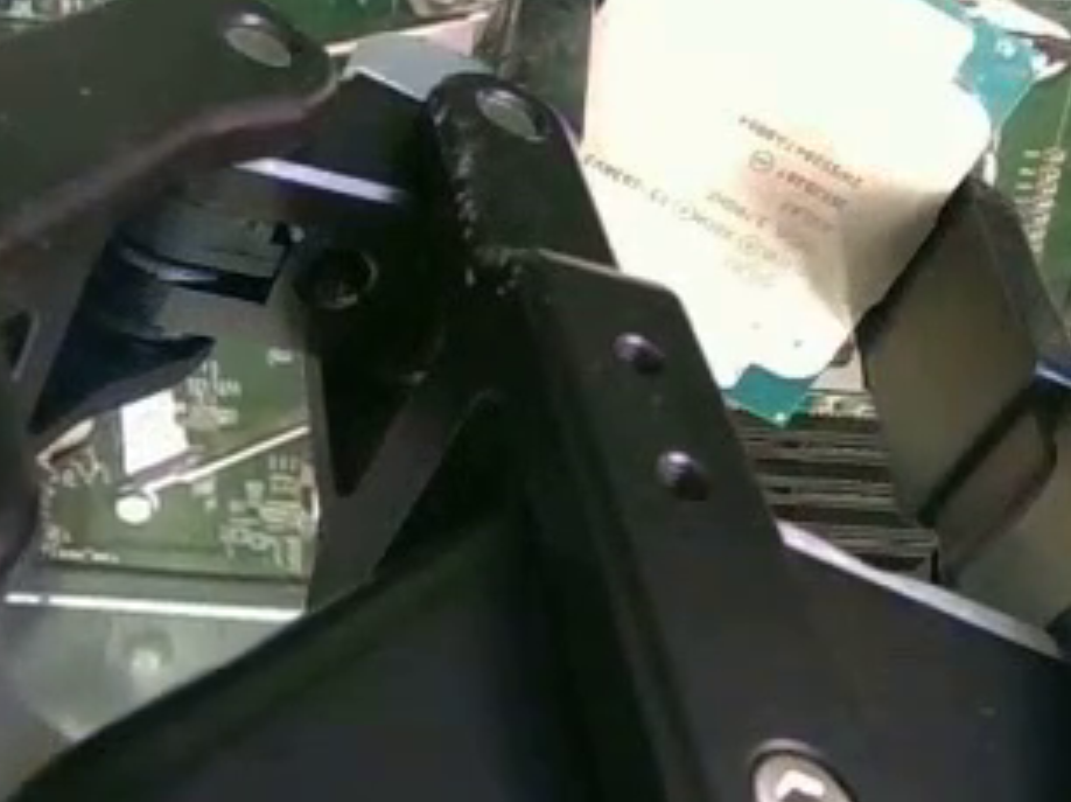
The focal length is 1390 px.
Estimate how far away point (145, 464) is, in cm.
25.2
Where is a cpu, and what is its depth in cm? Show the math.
Position in the image: (775, 169)
Endpoints: (595, 6), (918, 246)
Apparent span = √((918 - 595)² + (246 - 6)²) = 402 px
Actual span ≈ 4.3 cm
Distance = focal length · actual span / apparent span = 1390 · 4.3 / 402 = 14.9 cm
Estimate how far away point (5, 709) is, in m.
0.063
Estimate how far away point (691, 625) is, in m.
0.068
